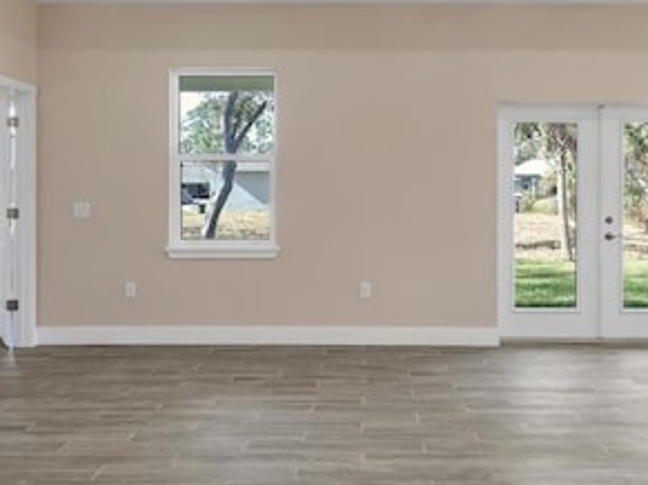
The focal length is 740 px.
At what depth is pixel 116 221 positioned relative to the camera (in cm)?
605

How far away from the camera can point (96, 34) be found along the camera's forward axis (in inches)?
233

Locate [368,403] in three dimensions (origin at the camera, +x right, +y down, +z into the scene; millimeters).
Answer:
(267, 931, 4382)

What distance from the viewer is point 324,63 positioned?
5.84 m

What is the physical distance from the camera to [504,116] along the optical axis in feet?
19.5

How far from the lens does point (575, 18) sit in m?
5.70

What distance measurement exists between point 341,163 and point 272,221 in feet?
2.42

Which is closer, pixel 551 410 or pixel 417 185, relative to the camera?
pixel 551 410

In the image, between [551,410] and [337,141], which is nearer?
[551,410]

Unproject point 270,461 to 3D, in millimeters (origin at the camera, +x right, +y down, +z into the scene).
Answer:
(-241, 1004, 3516)

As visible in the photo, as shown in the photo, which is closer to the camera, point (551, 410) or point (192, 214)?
point (551, 410)

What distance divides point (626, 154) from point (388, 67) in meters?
2.10

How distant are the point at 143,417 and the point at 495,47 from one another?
3.79 metres

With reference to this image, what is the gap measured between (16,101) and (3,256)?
4.13 feet

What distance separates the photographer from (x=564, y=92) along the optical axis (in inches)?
227

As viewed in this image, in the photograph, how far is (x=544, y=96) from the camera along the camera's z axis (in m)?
5.77

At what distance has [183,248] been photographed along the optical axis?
604 cm

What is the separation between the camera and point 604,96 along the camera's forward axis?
5745 mm

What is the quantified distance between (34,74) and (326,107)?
7.70 feet

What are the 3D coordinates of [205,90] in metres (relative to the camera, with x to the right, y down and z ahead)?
(-0.97, -1.28, 6.10)

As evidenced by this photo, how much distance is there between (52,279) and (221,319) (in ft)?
4.58
